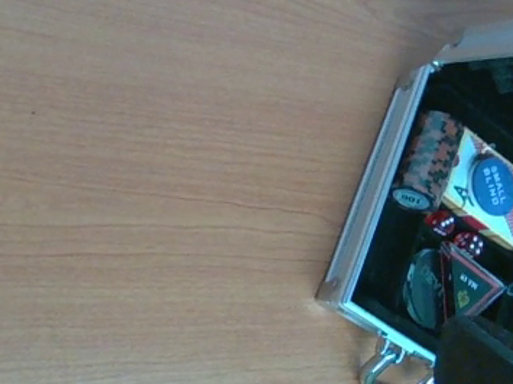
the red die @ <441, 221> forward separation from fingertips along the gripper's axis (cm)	30.4
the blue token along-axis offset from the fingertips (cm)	32.8
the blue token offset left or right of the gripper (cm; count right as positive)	25.3
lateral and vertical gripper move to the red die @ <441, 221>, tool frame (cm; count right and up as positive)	20.7, -16.7
